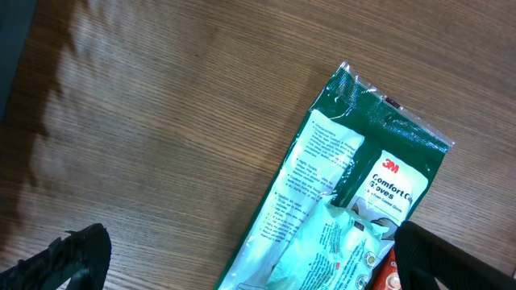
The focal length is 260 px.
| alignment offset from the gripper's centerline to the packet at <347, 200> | right by 79 mm / down by 73 mm |
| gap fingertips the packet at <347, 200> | 158 mm |
